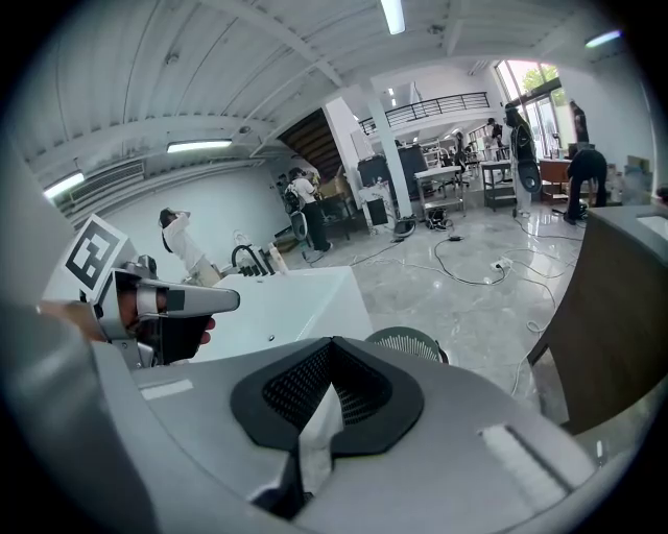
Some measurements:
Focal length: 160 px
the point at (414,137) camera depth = 638.4 centimeters
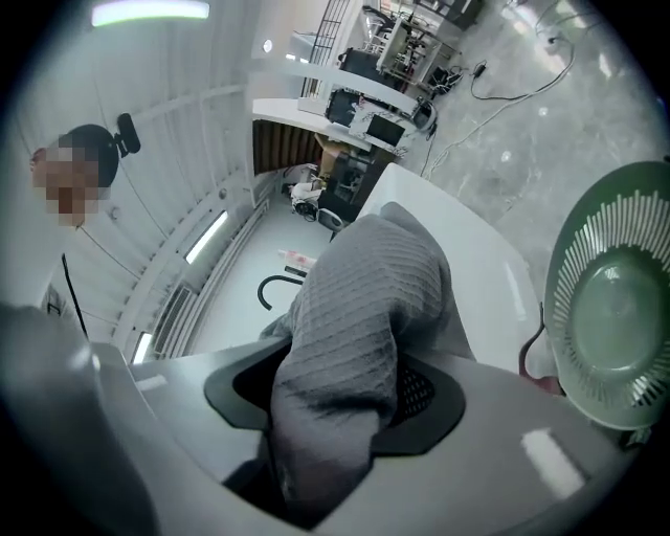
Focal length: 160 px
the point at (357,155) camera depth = 251.7 centimeters
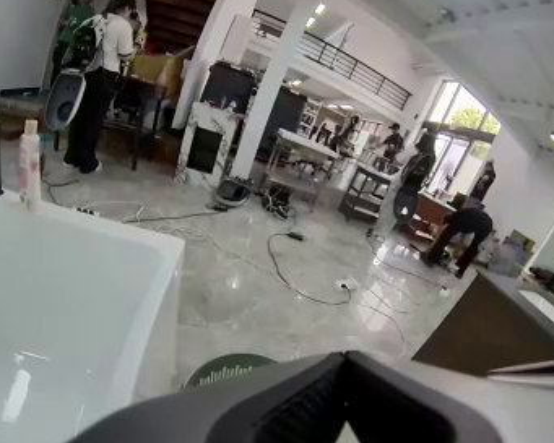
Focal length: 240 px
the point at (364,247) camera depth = 253.8 centimeters
